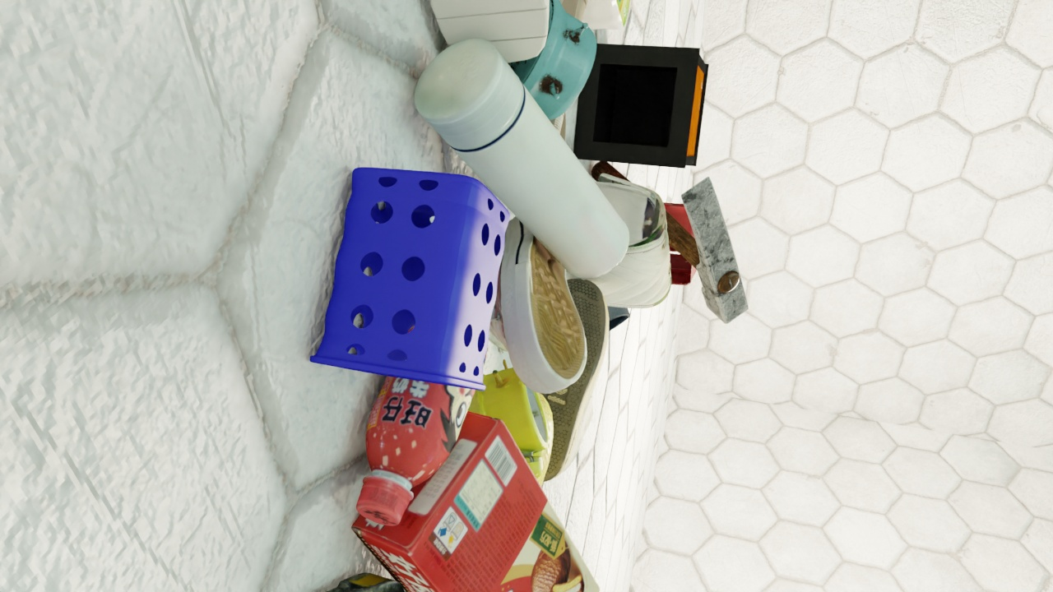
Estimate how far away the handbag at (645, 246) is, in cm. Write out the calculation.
Edge pixels: (635, 183), (628, 308)
Actual size across the line of sight ≈ 15.1 cm
Apparent size = √((635 - 628)² + (308 - 183)²) = 125 px
Focal length ≈ 750 px
Depth = focal length × actual size / apparent size = 750 × 15.1 / 125 = 90.6 cm
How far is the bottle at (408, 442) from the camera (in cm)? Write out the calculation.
Edge pixels: (429, 382), (378, 523)
Actual size across the line of sight ≈ 10.0 cm
Apparent size = √((429 - 378)² + (523 - 382)²) = 150 px
Depth = focal length × actual size / apparent size = 750 × 10.0 / 150 = 50.0 cm
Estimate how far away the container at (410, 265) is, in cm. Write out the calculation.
Edge pixels: (428, 172), (396, 377)
Actual size across the line of sight ≈ 12.3 cm
Apparent size = √((428 - 396)² + (377 - 172)²) = 207 px
Depth = focal length × actual size / apparent size = 750 × 12.3 / 207 = 44.6 cm
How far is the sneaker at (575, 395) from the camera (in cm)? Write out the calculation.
Edge pixels: (589, 281), (549, 480)
Actual size across the line of sight ≈ 24.2 cm
Apparent size = √((589 - 549)² + (480 - 281)²) = 203 px
Depth = focal length × actual size / apparent size = 750 × 24.2 / 203 = 89.4 cm
